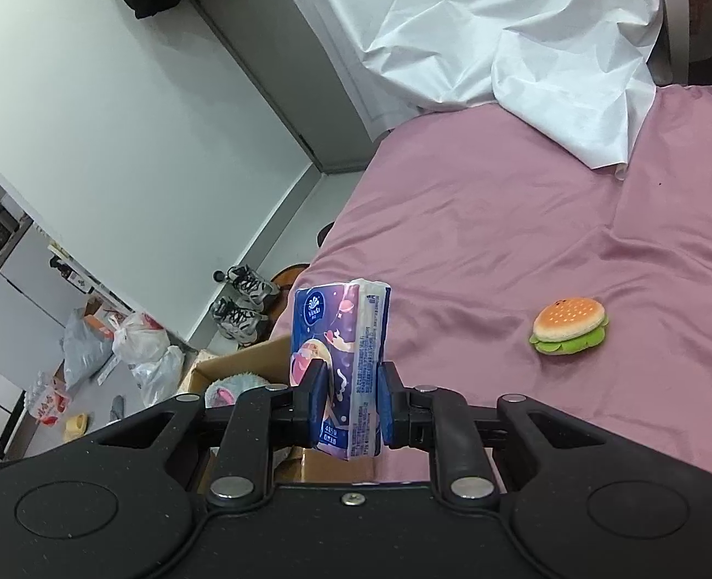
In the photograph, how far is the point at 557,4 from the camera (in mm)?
454

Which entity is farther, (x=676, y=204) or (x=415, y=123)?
(x=415, y=123)

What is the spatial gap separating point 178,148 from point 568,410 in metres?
1.378

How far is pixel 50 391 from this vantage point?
1.683 m

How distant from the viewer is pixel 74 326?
174.4cm

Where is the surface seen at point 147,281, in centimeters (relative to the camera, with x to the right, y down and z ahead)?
(-69.6, -2.1, 124.8)

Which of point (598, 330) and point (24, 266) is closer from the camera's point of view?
point (598, 330)

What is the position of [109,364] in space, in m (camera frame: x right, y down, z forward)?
(-1.188, 0.378, 1.707)

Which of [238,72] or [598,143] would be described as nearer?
[598,143]

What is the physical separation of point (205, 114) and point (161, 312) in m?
0.717

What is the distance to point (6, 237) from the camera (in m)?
1.734

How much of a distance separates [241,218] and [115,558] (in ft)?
5.005

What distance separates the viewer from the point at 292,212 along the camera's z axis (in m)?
1.619

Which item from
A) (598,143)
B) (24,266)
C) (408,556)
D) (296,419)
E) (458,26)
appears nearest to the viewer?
(408,556)

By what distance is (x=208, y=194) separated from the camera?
1.366 metres

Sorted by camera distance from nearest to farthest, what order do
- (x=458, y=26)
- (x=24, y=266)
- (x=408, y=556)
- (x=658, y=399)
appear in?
(x=408, y=556) < (x=658, y=399) < (x=458, y=26) < (x=24, y=266)

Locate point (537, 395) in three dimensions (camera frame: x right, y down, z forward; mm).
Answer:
(136, 80, 279)

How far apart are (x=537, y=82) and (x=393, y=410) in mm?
560

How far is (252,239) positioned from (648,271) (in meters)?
1.410

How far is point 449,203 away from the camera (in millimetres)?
461

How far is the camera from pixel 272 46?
1.232 meters

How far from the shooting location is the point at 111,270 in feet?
3.785

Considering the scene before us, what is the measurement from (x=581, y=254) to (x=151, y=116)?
132.9 centimetres
